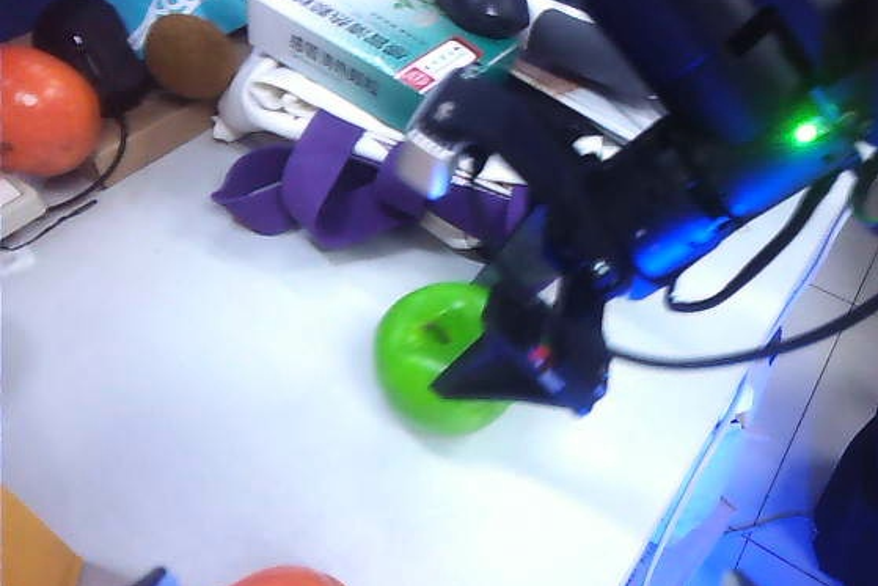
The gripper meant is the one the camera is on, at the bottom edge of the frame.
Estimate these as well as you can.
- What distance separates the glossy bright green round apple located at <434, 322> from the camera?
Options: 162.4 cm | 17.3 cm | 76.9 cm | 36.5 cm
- 36.5 cm
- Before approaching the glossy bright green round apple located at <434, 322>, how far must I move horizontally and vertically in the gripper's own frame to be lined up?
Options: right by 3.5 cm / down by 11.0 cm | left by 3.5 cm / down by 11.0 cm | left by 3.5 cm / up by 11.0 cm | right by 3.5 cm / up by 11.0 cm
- left by 3.5 cm / down by 11.0 cm
